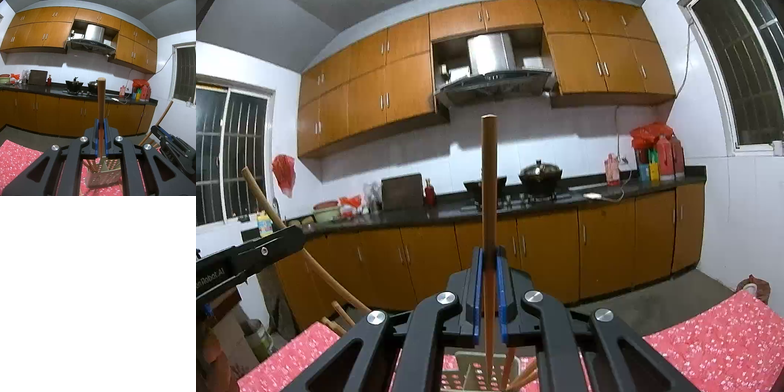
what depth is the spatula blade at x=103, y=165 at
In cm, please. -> Roughly 27.4 cm.
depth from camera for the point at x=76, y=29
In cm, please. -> Roughly 156.7 cm from the viewpoint.
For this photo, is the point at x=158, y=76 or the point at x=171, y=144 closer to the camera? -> Going with the point at x=171, y=144.
